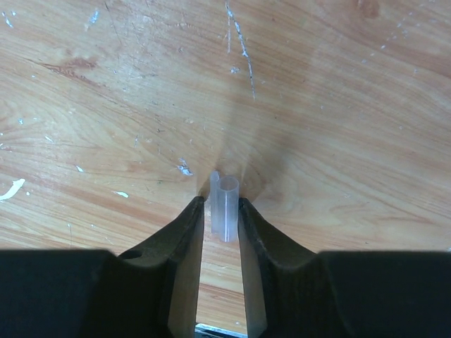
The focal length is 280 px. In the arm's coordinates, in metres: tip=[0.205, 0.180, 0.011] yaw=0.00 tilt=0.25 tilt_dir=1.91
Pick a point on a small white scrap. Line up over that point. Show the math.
Small white scrap: pixel (17, 184)
Spot straight below the gripper: (211, 202)
Offset right in the image ≈ -0.115 m
Offset up in the image ≈ 0.002 m
Image right, in the arm's axes = (cos(yaw), sin(yaw)) = (cos(0.00), sin(0.00)) = (1.000, 0.000)
Image up, in the arm's axes = (-sin(yaw), cos(yaw)) = (0.000, 1.000)
Move = offset right × image right + offset up × image up = -0.115 × (1.000, 0.000) + 0.002 × (0.000, 1.000) = (-0.115, 0.002) m
Target = tip + move = (0.205, 0.180) + (-0.115, 0.002) = (0.090, 0.182) m
Distance to move = √((-0.115)² + 0.002²) = 0.115 m
Lined up to begin with (within 0.02 m)? 0.115 ≥ 0.02, so no
